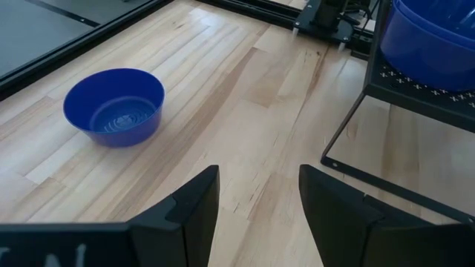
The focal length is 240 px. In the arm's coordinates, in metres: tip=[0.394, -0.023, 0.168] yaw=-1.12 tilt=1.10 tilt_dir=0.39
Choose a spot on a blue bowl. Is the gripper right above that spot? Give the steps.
Blue bowl: at (114, 100)
Where the gripper would land: below the picture
Error right in the picture ≈ -0.177 m
Error up in the picture ≈ 0.219 m
Picture right, in the arm's axes = (cos(yaw), sin(yaw)) = (cos(-1.12), sin(-1.12)) = (0.436, -0.900)
Picture up, in the arm's axes = (-sin(yaw), cos(yaw)) = (0.900, 0.436)
Move = error right * picture right + error up * picture up = -0.177 * (0.436, -0.900) + 0.219 * (0.900, 0.436) = (0.120, 0.255) m
New position = tip + move = (0.394, -0.023) + (0.120, 0.255) = (0.514, 0.232) m
Distance to move = sqrt(0.120^2 + 0.255^2) = 0.282 m
Lined up (within 0.02 m)? 0.282 >= 0.02, so no
